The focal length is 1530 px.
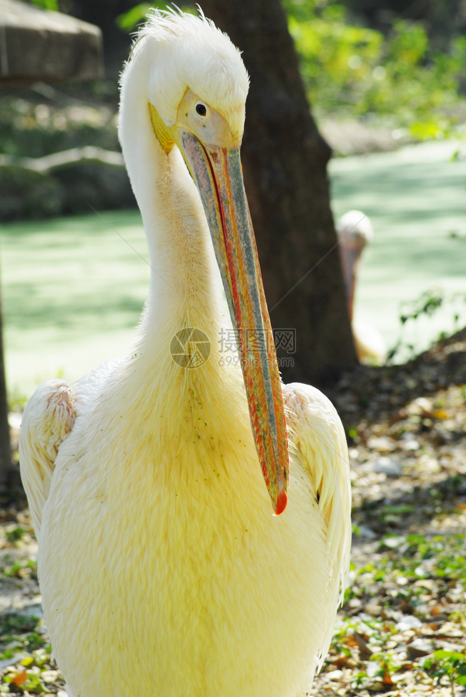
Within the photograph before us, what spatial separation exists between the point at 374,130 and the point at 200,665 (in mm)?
32865

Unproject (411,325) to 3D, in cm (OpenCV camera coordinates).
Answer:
(153, -19, 1305)

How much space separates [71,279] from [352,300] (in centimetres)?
658

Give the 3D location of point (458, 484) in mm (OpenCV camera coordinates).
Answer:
(1044, 628, 7086)

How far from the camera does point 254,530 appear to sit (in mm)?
3754

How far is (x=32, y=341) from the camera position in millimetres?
13039

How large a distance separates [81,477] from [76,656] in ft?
1.53

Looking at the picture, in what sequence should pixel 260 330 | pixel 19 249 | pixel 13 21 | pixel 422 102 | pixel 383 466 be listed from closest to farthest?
pixel 260 330, pixel 13 21, pixel 383 466, pixel 19 249, pixel 422 102

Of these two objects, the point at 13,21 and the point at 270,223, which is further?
the point at 270,223

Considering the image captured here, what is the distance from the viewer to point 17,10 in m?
6.79

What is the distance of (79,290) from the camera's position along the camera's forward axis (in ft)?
52.5

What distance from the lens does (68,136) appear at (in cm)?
2978

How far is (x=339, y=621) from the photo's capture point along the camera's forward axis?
18.0 feet

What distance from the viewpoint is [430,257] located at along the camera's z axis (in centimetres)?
1670

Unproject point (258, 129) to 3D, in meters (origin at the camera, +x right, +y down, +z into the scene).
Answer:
(0.15, -1.25, 8.75)

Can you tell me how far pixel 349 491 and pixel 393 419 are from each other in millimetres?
4305

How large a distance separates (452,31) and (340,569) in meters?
51.8

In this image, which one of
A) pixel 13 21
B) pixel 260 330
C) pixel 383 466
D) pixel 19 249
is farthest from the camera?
pixel 19 249

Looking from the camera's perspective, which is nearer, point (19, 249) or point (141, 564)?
point (141, 564)

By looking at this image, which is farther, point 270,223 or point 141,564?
point 270,223

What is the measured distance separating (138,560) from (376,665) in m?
1.51

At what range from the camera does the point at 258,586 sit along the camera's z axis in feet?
12.3

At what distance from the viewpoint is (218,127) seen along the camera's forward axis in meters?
3.46
